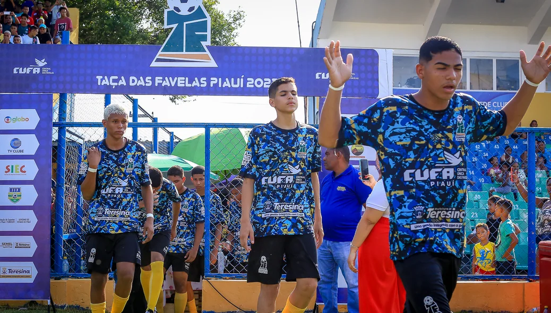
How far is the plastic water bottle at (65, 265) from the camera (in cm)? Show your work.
Edges: (65, 256), (65, 273)
True span ≈ 22.2 cm
Apparent span = 273 - 256 = 17 px
Focal length ≈ 530 px
Distance = focal length · true span / apparent span = 530 · 22.2 / 17 = 692.1 cm
